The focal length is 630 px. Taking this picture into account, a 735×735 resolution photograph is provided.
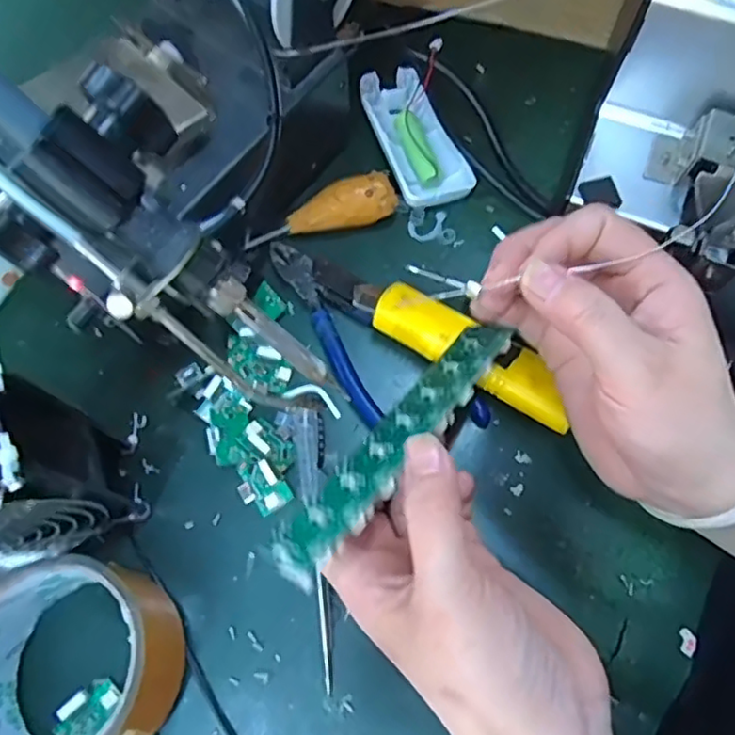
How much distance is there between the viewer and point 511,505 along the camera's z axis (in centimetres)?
32.6

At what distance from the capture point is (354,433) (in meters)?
0.34

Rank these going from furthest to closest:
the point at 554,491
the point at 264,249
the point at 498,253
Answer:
the point at 264,249 → the point at 554,491 → the point at 498,253

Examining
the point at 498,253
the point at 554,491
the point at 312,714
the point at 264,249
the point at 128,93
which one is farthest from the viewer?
the point at 264,249

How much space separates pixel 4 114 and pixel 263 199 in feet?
0.69

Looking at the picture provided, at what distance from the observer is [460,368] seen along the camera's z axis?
29.8 centimetres

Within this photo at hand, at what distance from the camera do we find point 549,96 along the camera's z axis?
0.41 metres

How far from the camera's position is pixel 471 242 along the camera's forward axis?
37.3cm

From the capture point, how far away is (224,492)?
1.090 ft

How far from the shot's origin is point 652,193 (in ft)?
0.94

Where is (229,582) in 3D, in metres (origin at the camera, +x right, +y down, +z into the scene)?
(-0.069, 0.107, 0.318)

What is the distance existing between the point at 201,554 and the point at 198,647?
0.142 feet

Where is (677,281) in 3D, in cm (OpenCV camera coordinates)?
(12.3, -3.4, 25.0)

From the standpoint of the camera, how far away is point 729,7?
0.24m

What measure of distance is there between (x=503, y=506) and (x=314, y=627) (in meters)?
0.11

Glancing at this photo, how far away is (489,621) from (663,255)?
0.16 m

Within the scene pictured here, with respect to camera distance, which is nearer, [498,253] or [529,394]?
[498,253]

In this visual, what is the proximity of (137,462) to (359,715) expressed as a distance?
16.8 cm

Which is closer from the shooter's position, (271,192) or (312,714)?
(312,714)

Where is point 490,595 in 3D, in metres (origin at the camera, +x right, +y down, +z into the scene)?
(0.044, 0.080, 0.224)

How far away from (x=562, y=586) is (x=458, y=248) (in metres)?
0.19

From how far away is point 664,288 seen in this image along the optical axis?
249 millimetres

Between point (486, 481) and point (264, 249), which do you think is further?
point (264, 249)
